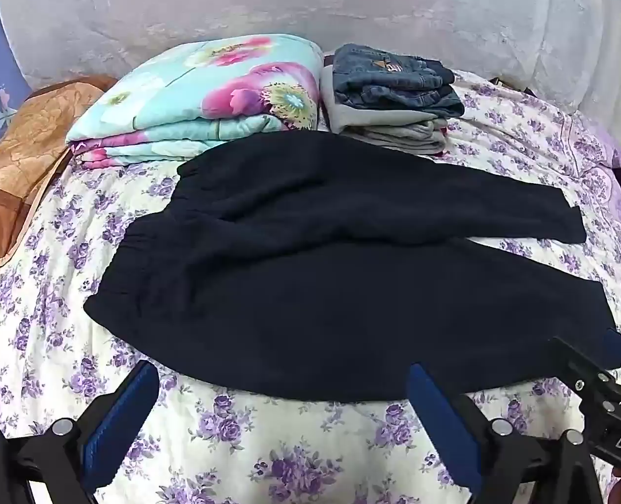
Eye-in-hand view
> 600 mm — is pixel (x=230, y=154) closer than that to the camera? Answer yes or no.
yes
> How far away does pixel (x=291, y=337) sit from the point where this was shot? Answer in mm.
I'd estimate 257 mm.
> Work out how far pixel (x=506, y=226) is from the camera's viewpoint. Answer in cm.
About 39.1 cm.
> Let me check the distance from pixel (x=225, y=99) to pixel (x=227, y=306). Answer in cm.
Close to 29.4 cm.
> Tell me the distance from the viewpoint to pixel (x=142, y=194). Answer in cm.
Estimated at 37.6 cm.
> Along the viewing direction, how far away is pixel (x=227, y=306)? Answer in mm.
Roughly 268 mm from the viewpoint.
